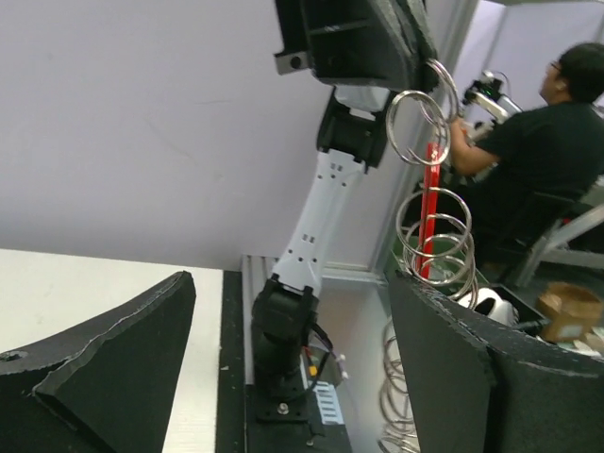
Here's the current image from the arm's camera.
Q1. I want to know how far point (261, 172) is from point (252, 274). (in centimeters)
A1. About 20.4 cm.

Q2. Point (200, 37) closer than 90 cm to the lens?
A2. Yes.

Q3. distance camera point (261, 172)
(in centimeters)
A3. About 80.2 cm.

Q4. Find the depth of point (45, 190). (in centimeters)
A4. About 73.8 cm.

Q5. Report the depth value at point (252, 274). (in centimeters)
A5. About 82.5 cm.

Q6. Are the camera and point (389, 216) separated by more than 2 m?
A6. No.

